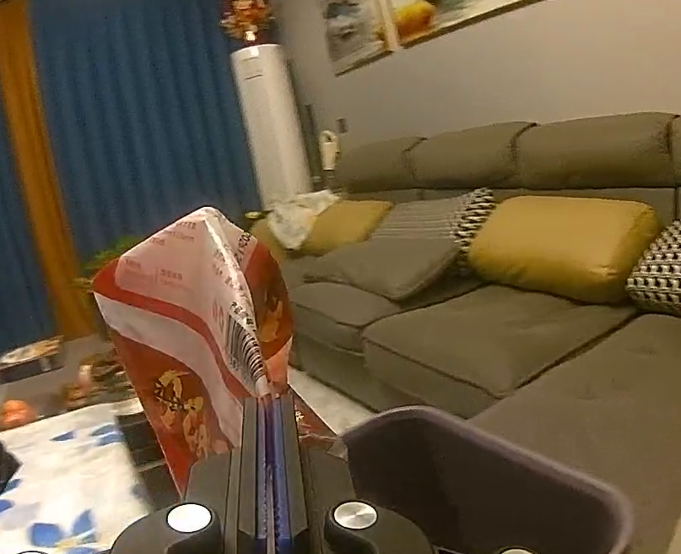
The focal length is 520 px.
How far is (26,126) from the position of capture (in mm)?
2801

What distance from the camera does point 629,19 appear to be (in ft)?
4.871

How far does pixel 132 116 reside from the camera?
3.161m

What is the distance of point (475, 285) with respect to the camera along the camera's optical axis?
182.6cm

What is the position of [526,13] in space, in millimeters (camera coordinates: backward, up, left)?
(-1850, 1064, -791)

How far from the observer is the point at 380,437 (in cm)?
39.0

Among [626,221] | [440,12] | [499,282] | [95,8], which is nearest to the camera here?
[626,221]

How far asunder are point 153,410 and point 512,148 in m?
1.952

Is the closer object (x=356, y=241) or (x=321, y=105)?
(x=356, y=241)

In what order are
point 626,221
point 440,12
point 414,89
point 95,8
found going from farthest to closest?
point 95,8 > point 414,89 > point 440,12 > point 626,221

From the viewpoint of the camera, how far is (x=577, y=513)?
247mm

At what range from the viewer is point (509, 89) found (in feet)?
6.807

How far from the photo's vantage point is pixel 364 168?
2.830 m

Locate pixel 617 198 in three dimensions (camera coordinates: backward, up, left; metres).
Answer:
(-1.582, 0.265, -0.947)

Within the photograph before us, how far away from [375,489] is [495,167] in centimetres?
180.6

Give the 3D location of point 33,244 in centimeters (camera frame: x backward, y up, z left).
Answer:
(-290.7, 21.8, 193.7)

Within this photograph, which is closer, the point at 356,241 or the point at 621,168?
the point at 621,168

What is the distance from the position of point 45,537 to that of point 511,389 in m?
0.986

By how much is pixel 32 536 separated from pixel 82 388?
3.145 feet

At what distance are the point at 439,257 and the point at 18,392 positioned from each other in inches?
58.70

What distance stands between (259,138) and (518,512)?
131.17 inches

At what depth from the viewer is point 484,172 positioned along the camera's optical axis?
2043 mm

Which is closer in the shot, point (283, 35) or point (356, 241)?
point (356, 241)
